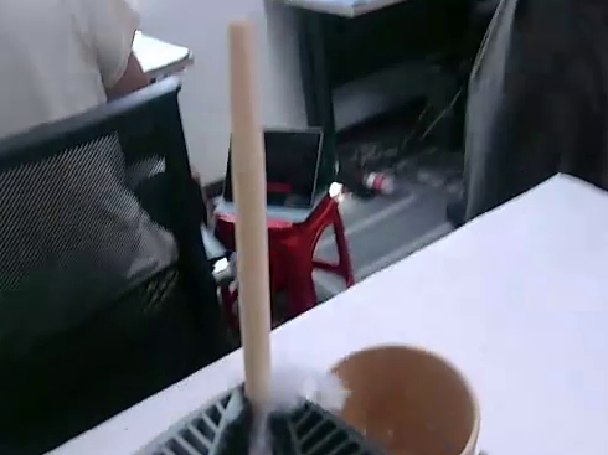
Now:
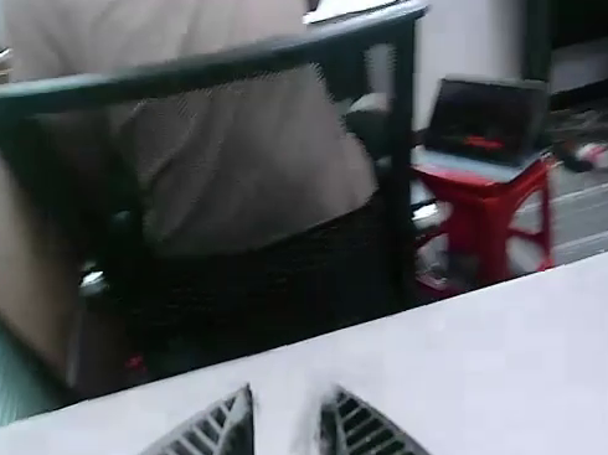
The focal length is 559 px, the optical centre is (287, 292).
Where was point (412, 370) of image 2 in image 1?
hidden
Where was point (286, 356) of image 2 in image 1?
[93, 427]
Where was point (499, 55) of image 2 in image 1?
[285, 103]
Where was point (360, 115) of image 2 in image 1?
[141, 188]
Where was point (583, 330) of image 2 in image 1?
[341, 349]
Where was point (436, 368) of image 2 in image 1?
hidden
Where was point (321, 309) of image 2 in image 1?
[143, 369]
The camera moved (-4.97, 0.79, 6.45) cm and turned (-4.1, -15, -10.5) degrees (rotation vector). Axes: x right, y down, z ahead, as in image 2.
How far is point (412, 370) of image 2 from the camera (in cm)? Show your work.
Match in image 1: hidden, so can't triangulate
Estimated depth ≈ 42.7 cm
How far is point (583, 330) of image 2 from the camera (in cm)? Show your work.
Match in image 1: (341, 349)
Lens distortion: small
Corrected for the turn = (341, 349) rotated by (4.1, 15, 10.5) degrees = (486, 334)
Disparity in x = 486 − 583 = -97 px
Pixels from centre = 486 − 287 = 199 px
Depth = (focal length × move right − pixels from centre × move ahead) / disparity = (559 × (-4.97) − 199 × 6.45) / (-97) = (-2778.23 − 1283.55) / (-97) = -4061.78 / (-97) = 41.9 cm
